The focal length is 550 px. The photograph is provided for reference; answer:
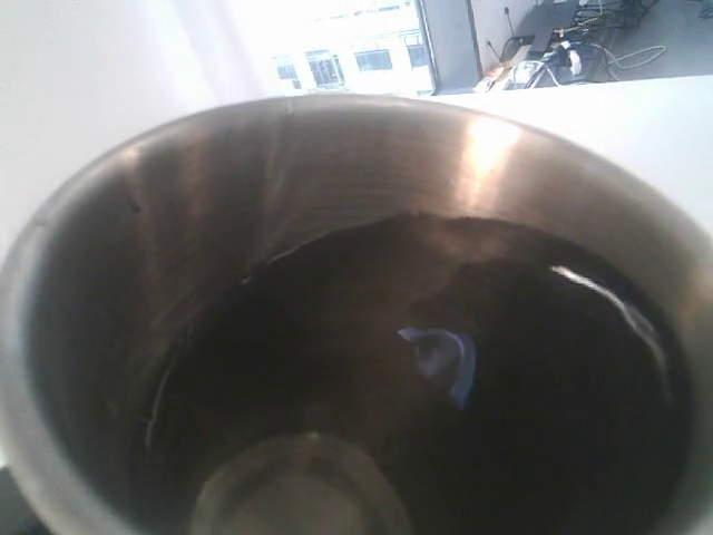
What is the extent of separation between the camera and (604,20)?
2.89 m

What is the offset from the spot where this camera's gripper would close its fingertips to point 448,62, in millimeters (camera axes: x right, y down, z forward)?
(448, -901, 2542)

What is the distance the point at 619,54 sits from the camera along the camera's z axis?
8.815 ft

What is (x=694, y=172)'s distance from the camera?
1.609 feet

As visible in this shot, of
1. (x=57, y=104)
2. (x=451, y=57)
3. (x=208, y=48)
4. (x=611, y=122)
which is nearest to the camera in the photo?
(x=57, y=104)

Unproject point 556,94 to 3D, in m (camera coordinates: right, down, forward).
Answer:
(0.246, -0.182, 0.676)

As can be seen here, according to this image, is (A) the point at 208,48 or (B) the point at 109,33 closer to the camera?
(B) the point at 109,33

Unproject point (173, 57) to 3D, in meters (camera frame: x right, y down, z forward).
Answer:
(-0.210, -0.214, 0.637)

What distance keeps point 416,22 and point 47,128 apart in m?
2.47

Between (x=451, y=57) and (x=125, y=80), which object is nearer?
(x=125, y=80)

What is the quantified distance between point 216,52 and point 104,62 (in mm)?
153

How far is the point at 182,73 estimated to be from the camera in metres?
0.65

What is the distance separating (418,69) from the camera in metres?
2.86

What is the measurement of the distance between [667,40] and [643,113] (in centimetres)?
252.2

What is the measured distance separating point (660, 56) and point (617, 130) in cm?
238.2

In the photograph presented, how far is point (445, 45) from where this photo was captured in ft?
8.60

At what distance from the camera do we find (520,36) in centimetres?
286.7

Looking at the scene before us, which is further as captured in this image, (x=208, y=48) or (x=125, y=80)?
(x=208, y=48)

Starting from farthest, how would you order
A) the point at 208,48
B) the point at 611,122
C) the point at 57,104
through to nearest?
the point at 208,48, the point at 611,122, the point at 57,104

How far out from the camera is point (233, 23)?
2.301 feet

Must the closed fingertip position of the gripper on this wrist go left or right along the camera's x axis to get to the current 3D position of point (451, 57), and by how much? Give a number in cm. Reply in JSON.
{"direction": "right", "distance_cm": 46.1}

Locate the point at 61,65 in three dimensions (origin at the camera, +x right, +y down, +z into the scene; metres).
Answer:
(-0.284, -0.172, 0.537)

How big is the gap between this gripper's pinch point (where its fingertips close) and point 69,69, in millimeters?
547

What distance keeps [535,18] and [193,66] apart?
280.1 cm

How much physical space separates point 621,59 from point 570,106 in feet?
7.72

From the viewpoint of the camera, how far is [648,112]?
23.04 inches
